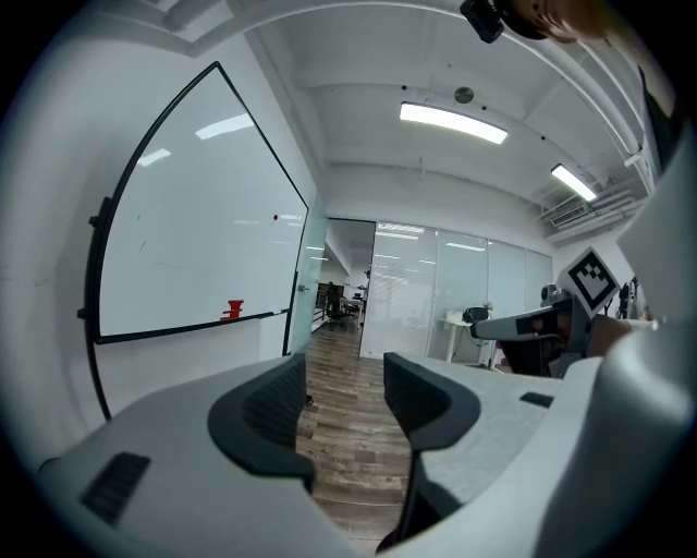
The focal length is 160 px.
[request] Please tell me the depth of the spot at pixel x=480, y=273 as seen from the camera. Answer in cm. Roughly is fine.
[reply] 249 cm
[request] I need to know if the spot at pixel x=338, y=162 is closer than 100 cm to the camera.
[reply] no
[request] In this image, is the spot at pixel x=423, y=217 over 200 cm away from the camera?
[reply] yes
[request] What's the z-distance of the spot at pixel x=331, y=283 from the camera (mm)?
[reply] 4129 mm
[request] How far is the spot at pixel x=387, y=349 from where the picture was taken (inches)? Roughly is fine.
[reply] 100 in
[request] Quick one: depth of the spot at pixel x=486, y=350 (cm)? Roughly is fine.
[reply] 229 cm
